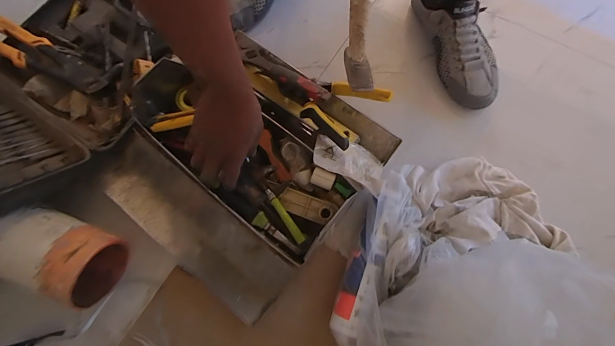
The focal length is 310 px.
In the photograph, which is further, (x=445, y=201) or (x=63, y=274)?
(x=445, y=201)

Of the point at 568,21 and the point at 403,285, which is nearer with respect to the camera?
the point at 403,285

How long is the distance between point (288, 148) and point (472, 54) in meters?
0.361

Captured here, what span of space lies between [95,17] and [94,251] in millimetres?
455

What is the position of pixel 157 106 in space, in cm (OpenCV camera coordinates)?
(-25.9, -11.5, 54.0)

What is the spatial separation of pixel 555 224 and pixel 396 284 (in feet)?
0.904

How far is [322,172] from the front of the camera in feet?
1.597

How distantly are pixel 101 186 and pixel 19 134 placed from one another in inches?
6.63

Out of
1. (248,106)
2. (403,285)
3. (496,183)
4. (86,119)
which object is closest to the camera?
(248,106)

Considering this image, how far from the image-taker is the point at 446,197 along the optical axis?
1.694ft

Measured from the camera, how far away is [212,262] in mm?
502

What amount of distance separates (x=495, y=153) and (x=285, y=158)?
0.376 m

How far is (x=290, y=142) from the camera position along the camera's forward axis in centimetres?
50.5

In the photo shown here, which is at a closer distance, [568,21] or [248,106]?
[248,106]

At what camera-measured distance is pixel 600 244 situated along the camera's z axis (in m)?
0.488

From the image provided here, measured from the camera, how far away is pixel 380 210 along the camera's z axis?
0.470m

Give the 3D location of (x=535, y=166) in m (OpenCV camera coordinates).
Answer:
(0.395, -0.011, 0.545)

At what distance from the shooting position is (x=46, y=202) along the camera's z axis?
470 mm

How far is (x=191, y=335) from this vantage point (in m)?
0.484

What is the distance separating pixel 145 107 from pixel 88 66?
0.167 metres

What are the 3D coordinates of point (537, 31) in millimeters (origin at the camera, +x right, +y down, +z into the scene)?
(448, -277, 612)

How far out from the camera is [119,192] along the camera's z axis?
0.529 metres

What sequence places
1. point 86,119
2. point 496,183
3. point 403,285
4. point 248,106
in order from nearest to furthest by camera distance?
1. point 248,106
2. point 403,285
3. point 496,183
4. point 86,119
